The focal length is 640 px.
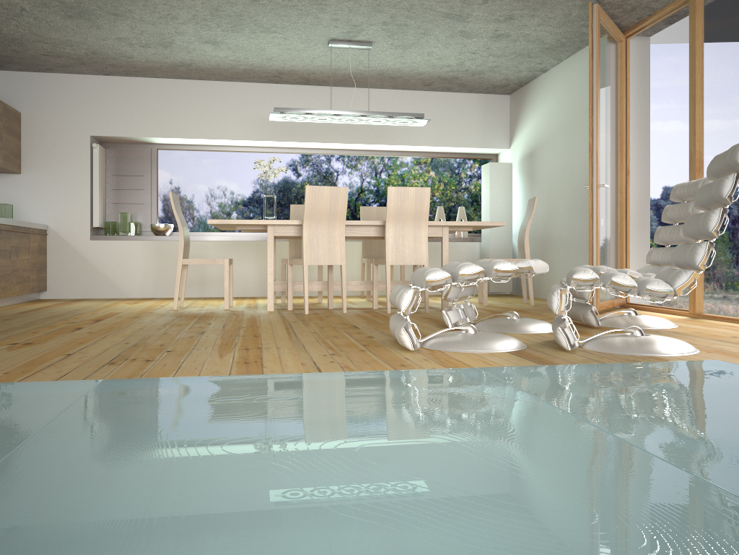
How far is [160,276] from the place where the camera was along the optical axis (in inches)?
281

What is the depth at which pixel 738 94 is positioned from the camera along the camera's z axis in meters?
4.37

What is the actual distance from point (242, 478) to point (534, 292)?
627 cm

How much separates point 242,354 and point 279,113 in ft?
10.8

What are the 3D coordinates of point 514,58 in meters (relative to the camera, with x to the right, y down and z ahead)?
(1.46, -2.01, 6.42)

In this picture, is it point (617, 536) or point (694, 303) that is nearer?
point (617, 536)

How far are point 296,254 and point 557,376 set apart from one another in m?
4.60

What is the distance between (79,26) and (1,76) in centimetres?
194

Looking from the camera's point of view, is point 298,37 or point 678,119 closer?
point 298,37

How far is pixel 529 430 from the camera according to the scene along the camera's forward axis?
65.1 inches

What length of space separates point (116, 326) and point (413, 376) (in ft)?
8.34

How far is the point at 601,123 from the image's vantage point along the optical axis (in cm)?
510

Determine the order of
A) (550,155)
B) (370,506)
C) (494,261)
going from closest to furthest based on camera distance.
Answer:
(370,506), (494,261), (550,155)

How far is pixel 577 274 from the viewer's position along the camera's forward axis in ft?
9.81

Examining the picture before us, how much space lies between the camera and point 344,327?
409 cm

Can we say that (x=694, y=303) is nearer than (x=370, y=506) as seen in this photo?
No

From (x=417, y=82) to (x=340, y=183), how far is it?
1.54 m

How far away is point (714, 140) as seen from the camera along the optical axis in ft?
15.1

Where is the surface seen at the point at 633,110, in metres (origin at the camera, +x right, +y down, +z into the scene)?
(2.39, -1.34, 5.78)

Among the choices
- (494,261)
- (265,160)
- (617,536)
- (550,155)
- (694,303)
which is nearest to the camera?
(617,536)

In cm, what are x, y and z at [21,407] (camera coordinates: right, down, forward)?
(-104, 44, 191)

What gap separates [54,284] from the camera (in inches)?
274

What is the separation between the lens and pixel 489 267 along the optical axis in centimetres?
309
